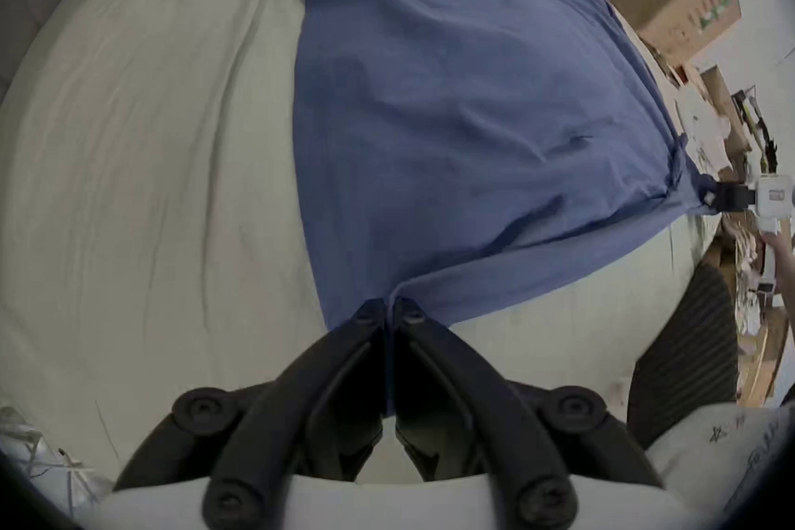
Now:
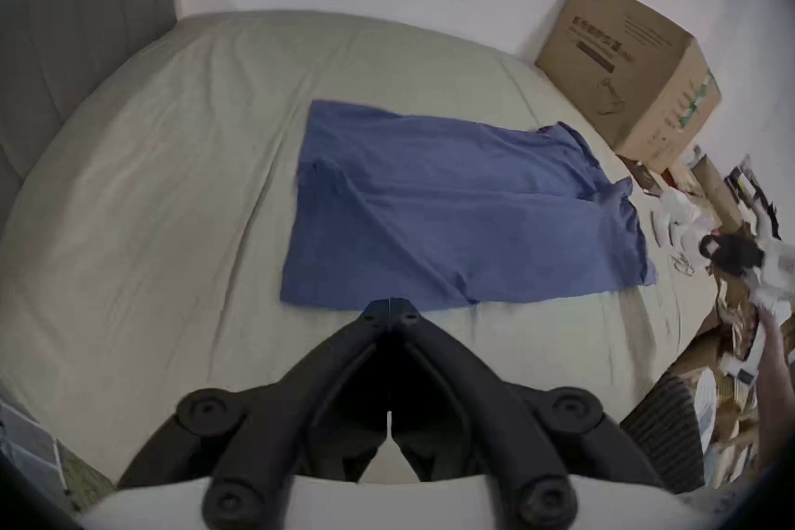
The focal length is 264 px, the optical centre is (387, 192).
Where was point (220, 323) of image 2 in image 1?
[205, 225]
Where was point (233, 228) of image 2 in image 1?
[211, 82]
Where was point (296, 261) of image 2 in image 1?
[311, 105]
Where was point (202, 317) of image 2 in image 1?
[178, 224]
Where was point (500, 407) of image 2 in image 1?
on the gripper
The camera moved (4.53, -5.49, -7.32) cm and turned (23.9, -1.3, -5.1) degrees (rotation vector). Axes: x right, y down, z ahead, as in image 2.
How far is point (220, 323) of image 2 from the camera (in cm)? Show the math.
Same point in image 1: (205, 225)
Lens distortion: too large to triangulate
Estimated depth: about 17.9 cm
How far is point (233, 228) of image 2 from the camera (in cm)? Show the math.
Same point in image 1: (211, 82)
Lens distortion: too large to triangulate
Estimated depth: about 23.7 cm
